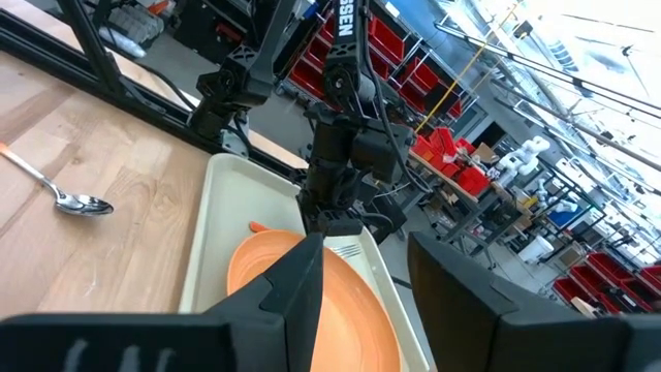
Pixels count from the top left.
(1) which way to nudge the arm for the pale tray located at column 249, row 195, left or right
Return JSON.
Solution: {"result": "left"}
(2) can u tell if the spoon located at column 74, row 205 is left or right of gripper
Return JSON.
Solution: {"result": "left"}
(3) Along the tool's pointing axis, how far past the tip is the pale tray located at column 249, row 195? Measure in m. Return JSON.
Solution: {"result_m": 0.381}
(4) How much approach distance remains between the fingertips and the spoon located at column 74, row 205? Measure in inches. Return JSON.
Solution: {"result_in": 7.3}
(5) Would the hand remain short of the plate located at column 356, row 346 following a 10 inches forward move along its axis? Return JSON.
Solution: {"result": false}
